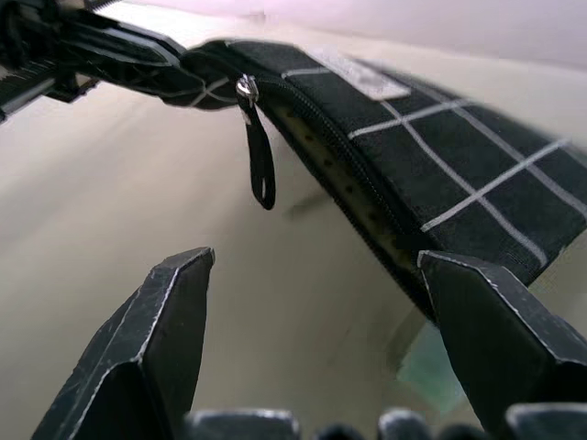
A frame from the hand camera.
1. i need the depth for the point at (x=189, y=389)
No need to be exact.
75 mm
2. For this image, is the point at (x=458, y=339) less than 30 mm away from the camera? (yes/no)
no
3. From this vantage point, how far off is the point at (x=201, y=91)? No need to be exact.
200 mm
